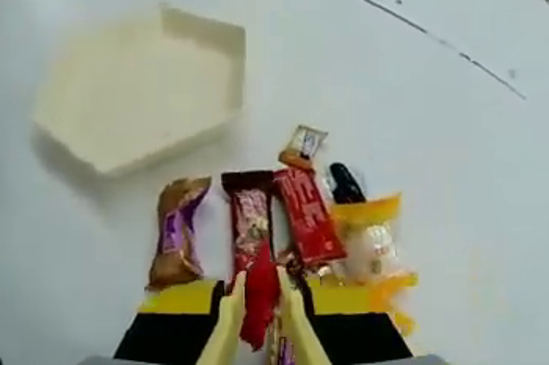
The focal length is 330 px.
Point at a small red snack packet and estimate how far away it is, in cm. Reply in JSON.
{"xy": [317, 242], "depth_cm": 19.7}
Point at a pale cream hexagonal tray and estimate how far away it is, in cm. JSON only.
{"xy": [138, 88], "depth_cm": 30.5}
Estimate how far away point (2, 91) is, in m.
0.31
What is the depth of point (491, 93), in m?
0.33
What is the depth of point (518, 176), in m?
0.26
